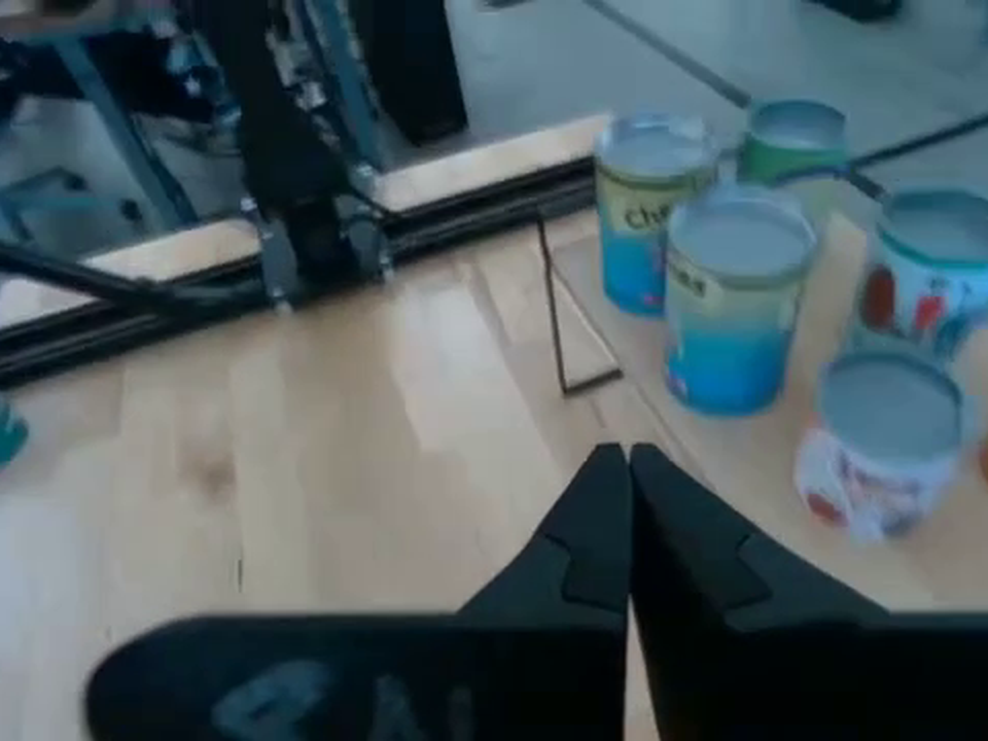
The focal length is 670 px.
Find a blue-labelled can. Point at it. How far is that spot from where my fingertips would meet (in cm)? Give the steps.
Where the fingertips would meet: at (632, 477), depth: about 10.9 cm
Blue-labelled can: at (742, 239), depth: about 30.1 cm
Ahead = object depth - fingertip depth = 30.1 - 10.9 = 19.2 cm
Right of the fingertips: about 6.8 cm
Down from the fingertips: about -7.4 cm
Straight-line distance = sqrt(ahead^2 + right^2 + down^2) = sqrt(19.2^2 + 6.8^2 + (-7.4)^2) = 21.7 cm
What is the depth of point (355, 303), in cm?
66.9
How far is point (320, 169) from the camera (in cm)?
60.8
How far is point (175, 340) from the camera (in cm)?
65.0
